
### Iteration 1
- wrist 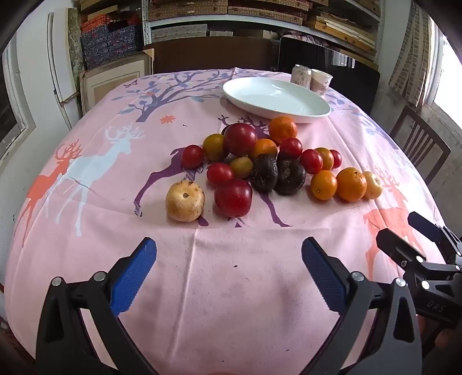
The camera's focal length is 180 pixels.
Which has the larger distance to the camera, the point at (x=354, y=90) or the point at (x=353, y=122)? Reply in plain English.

For the point at (x=354, y=90) versus the point at (x=353, y=122), the deeper object is the point at (x=354, y=90).

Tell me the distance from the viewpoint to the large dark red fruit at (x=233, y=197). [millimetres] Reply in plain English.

The large dark red fruit at (x=233, y=197) appears at a camera distance of 166 mm.

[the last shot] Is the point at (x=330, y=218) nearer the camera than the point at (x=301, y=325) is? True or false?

false


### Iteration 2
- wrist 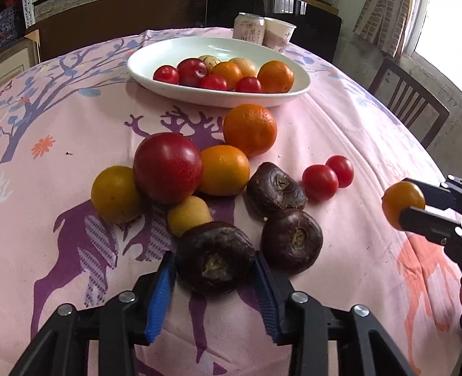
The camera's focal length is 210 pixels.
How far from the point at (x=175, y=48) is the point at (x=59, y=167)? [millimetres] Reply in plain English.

The real-world distance between the point at (x=59, y=167) and the point at (x=175, y=48) is approximately 279 mm.

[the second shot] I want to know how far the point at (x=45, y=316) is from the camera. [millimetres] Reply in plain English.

The depth of the point at (x=45, y=316) is 77 mm.

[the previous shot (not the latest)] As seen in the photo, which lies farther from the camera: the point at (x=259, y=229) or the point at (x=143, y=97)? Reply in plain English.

Comparing the point at (x=259, y=229) with the point at (x=143, y=97), the object at greater depth is the point at (x=143, y=97).


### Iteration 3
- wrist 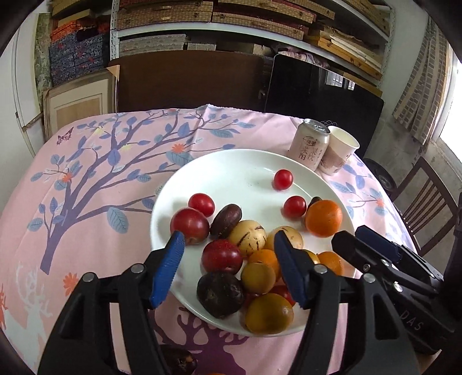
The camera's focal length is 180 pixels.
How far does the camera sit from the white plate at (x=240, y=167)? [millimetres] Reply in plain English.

Relative to the camera, the white plate at (x=240, y=167) sits at a depth of 273 mm.

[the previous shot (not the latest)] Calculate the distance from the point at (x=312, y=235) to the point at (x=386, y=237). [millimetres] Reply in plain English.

As the crow flies, the point at (x=312, y=235) to the point at (x=386, y=237) is 105 mm.

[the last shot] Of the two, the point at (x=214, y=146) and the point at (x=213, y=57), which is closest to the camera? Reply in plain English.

Looking at the point at (x=214, y=146) and the point at (x=213, y=57), the camera sits closer to the point at (x=214, y=146).

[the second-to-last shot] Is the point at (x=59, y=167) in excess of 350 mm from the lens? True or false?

false

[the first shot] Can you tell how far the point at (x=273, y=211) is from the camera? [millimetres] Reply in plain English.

The point at (x=273, y=211) lies at roughly 190 mm from the camera.

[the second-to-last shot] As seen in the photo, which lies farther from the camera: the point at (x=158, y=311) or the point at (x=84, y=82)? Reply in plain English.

Out of the point at (x=158, y=311) and the point at (x=84, y=82), the one further from the camera is the point at (x=84, y=82).

